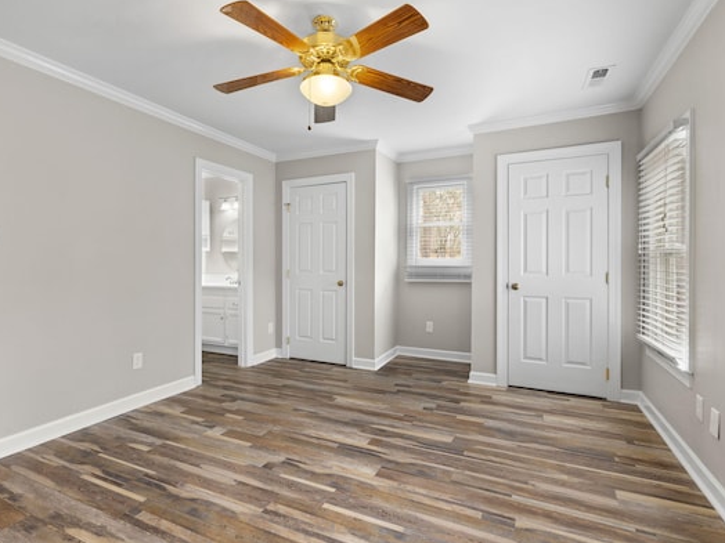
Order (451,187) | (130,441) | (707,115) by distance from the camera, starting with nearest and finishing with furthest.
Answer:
(707,115)
(130,441)
(451,187)

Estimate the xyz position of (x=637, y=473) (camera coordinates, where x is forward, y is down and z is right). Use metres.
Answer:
(2.25, 1.12, 1.53)

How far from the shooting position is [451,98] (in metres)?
3.19

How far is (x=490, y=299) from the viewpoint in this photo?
12.5 ft

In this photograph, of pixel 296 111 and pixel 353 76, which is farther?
pixel 296 111

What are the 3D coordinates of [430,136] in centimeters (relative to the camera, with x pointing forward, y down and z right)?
(417, -143, 72)

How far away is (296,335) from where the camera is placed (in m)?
4.82

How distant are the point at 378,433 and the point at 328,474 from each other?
0.63 m

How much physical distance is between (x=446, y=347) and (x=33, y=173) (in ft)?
13.7

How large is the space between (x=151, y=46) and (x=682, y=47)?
3.18 m

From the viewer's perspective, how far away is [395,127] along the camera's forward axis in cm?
391

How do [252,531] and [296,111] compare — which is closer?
[252,531]

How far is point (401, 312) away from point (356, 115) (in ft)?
8.19

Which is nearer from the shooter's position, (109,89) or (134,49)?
(134,49)

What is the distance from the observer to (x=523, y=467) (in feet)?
7.59

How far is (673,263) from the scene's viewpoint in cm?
256

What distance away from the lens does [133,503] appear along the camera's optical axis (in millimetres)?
1936

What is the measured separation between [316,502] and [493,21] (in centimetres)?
269

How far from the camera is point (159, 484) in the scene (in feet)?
6.92

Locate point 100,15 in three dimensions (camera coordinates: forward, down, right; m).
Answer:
(2.11, -1.38, -1.42)

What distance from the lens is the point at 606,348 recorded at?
11.2 feet

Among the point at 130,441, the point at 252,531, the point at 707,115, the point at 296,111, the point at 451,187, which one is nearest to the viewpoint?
the point at 252,531

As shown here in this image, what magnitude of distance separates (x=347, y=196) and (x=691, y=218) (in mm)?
3058
